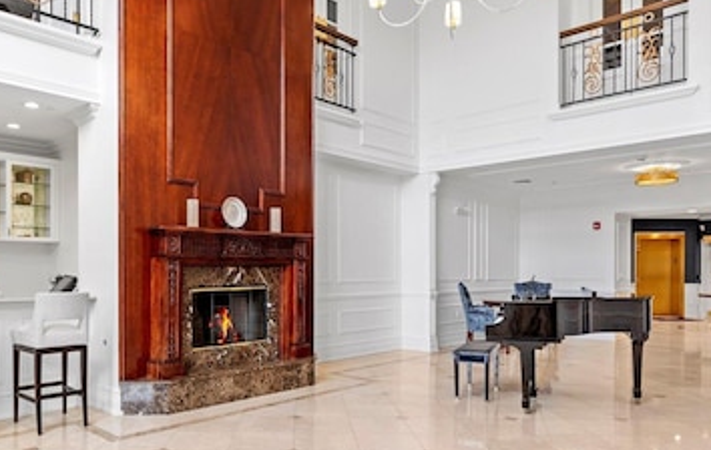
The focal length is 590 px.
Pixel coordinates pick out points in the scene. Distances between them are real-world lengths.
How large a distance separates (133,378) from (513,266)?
28.3ft

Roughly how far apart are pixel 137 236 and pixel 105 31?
1.80 m

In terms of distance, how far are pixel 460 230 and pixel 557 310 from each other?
16.4 feet

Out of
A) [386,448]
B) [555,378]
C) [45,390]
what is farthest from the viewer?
[555,378]

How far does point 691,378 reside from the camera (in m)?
7.14

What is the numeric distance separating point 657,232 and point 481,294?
7.50 metres

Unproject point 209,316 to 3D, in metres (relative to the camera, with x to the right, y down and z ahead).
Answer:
(-1.41, 0.88, 5.54)

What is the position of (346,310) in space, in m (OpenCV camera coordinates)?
(-0.15, 1.20, 8.18)

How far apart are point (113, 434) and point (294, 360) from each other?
221cm

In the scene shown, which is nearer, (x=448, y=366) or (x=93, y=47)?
(x=93, y=47)

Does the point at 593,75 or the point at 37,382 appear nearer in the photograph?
the point at 37,382

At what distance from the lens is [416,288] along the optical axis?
903cm

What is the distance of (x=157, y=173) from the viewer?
16.7 ft

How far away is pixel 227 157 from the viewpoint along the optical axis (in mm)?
5644

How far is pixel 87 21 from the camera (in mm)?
5167

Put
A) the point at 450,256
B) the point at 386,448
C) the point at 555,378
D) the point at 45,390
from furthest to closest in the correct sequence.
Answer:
the point at 450,256 > the point at 555,378 > the point at 45,390 > the point at 386,448

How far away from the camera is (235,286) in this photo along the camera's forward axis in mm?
5678

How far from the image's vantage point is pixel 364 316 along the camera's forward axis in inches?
334

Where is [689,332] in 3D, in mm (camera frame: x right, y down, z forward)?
(6530, 2162, 12349)

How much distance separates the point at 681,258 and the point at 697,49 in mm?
10994

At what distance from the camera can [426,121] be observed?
9.08 meters

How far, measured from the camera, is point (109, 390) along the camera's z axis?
488 cm

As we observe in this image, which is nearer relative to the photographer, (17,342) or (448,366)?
(17,342)
